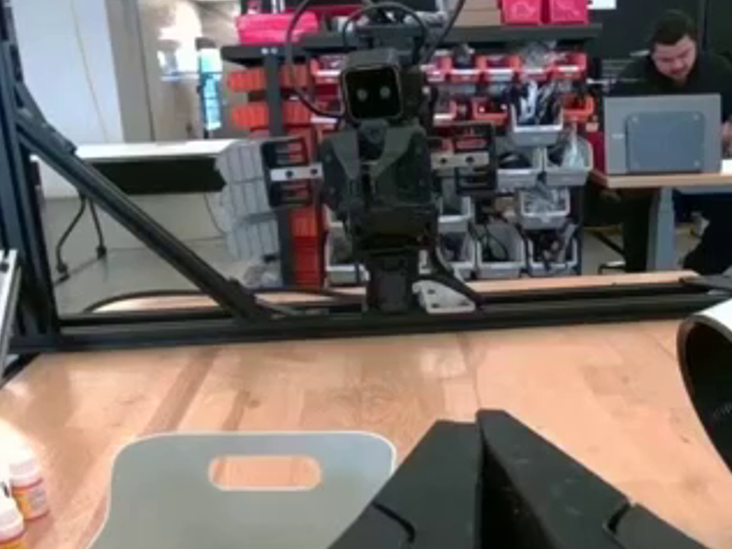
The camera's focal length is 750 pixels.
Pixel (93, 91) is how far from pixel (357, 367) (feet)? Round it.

14 feet

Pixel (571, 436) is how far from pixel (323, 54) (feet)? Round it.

7 feet

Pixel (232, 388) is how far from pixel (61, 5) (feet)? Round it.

15 feet

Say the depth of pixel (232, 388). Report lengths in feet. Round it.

2 feet

